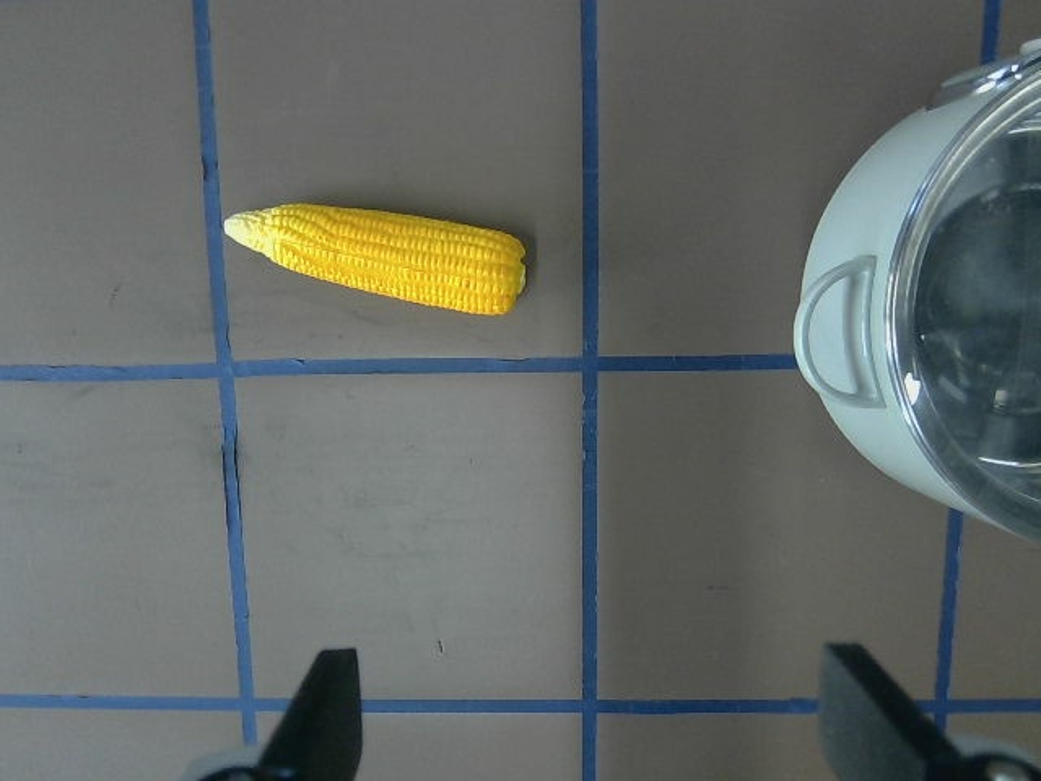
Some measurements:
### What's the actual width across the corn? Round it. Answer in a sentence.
A grasp on the corn requires a jaw opening of about 5 centimetres.

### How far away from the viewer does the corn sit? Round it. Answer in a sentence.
In camera coordinates, the corn has a depth of 44 centimetres.

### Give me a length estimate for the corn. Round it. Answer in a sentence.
From one end to the other, the corn is roughly 19 centimetres.

